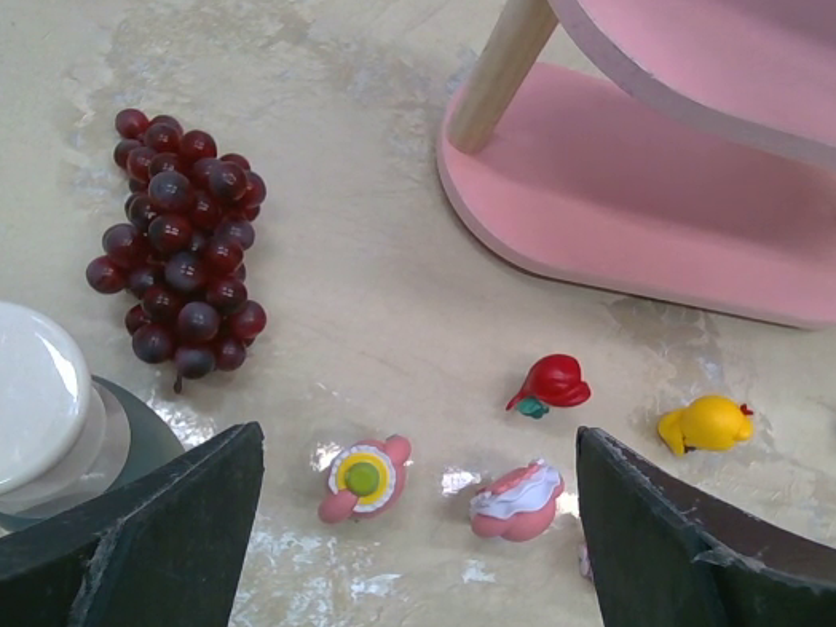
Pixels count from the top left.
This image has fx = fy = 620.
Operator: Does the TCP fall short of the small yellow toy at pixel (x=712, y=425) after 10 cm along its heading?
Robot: yes
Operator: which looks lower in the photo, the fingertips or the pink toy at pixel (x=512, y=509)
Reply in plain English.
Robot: In the photo, the pink toy at pixel (x=512, y=509) appears lower than the fingertips.
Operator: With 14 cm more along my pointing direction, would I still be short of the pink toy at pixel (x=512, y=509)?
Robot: no
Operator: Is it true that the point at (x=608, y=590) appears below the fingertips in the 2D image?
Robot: Yes.
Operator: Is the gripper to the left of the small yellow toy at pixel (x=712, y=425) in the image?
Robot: yes
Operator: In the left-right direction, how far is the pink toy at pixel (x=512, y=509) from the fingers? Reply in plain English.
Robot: Looks like 4.2 cm right.
